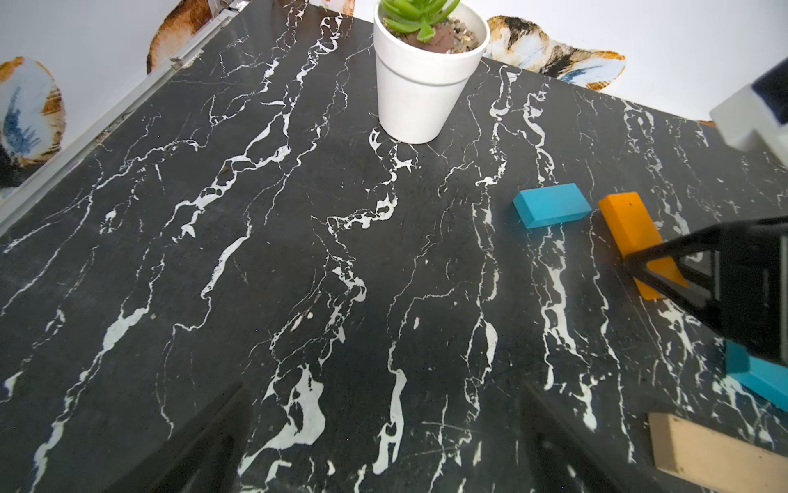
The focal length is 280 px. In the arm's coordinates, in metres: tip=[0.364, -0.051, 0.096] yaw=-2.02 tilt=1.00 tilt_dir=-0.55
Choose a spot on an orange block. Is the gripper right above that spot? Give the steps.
Orange block: at (636, 235)
Where the gripper would land: (365, 403)
Error right in the picture ~ 0.207 m
Error up in the picture ~ 0.107 m
Picture right, in the arm's axes = (cos(yaw), sin(yaw)) = (cos(-2.02), sin(-2.02)) = (-0.434, -0.901)
Picture up, in the arm's axes = (-sin(yaw), cos(yaw)) = (0.901, -0.434)
Move = error right * picture right + error up * picture up = 0.207 * (-0.434, -0.901) + 0.107 * (0.901, -0.434) = (0.007, -0.233) m
New position = tip + move = (0.364, -0.051) + (0.007, -0.233) = (0.371, -0.284) m
Distance to move = sqrt(0.007**2 + (-0.233)**2) = 0.233 m
Lined up (within 0.02 m)? 0.233 >= 0.02, so no
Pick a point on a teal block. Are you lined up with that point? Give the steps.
Teal block: at (546, 206)
Where the gripper would land: (365, 403)
Error right in the picture ~ 0.151 m
Error up in the picture ~ 0.139 m
Picture right, in the arm's axes = (cos(yaw), sin(yaw)) = (cos(-2.02), sin(-2.02)) = (-0.434, -0.901)
Picture up, in the arm's axes = (-sin(yaw), cos(yaw)) = (0.901, -0.434)
Move = error right * picture right + error up * picture up = 0.151 * (-0.434, -0.901) + 0.139 * (0.901, -0.434) = (0.060, -0.196) m
New position = tip + move = (0.364, -0.051) + (0.060, -0.196) = (0.424, -0.247) m
Distance to move = sqrt(0.060**2 + (-0.196)**2) = 0.205 m
Lined up (within 0.02 m)? 0.205 >= 0.02, so no
